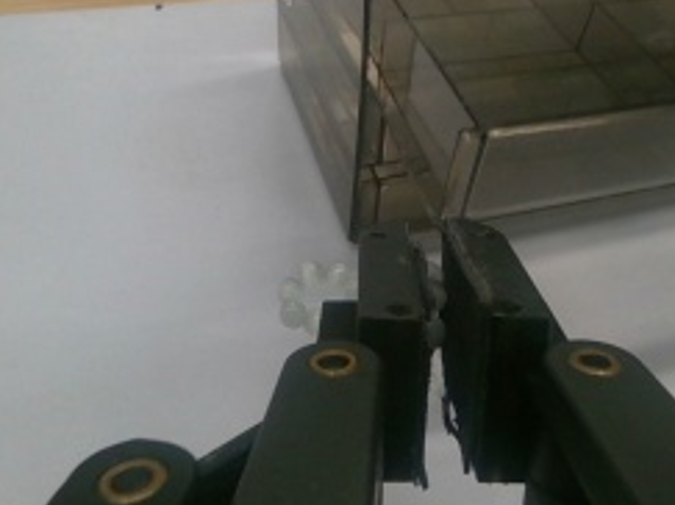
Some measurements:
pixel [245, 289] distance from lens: 223 millimeters
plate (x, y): plate not found
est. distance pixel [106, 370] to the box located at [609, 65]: 200 millimeters
